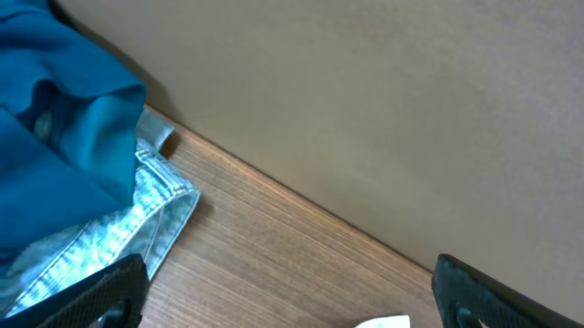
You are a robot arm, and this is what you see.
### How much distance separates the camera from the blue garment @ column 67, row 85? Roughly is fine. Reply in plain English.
Roughly 22 cm.

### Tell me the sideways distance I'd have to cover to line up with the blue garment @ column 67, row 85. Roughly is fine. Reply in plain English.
17 cm left, approximately.

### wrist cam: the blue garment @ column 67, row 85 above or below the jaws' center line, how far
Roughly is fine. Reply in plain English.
Nudge it 3 cm up.

